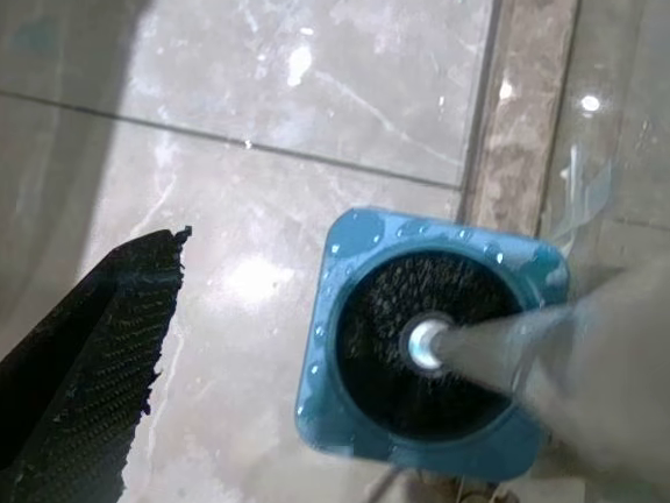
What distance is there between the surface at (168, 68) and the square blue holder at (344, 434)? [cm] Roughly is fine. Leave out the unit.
29
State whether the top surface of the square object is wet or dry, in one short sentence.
It is wet, with water droplets on it.
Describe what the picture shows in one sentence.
A blue square object with a round dark center and a pale shaft rising from it stands on a shiny tiled floor, with a black gripper finger at the left.
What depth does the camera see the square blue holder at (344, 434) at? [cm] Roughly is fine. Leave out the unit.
30
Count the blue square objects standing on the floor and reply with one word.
One
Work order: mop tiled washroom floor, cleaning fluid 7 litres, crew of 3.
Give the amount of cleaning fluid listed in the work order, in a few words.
7 litres
